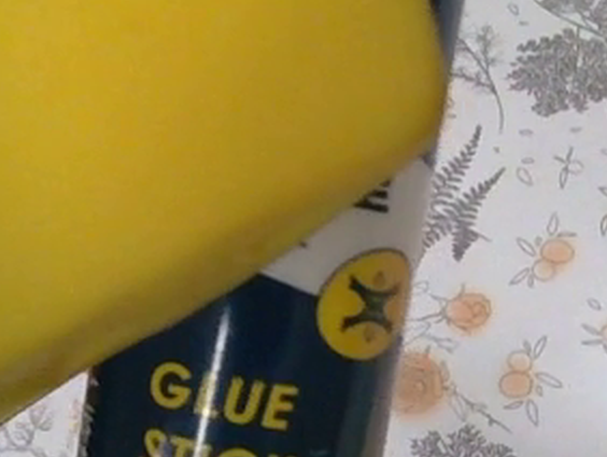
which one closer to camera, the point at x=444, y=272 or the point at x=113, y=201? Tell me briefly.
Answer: I'd say the point at x=113, y=201.
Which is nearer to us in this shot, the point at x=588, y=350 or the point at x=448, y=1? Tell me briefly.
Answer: The point at x=448, y=1 sits closer.
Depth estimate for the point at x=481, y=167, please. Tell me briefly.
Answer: Maybe 41.1 cm.
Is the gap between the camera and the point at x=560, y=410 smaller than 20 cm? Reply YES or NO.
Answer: NO
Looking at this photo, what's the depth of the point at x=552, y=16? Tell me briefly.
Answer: I'd estimate 43.7 cm.
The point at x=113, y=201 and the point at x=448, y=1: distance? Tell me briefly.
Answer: 3.4 cm or so.
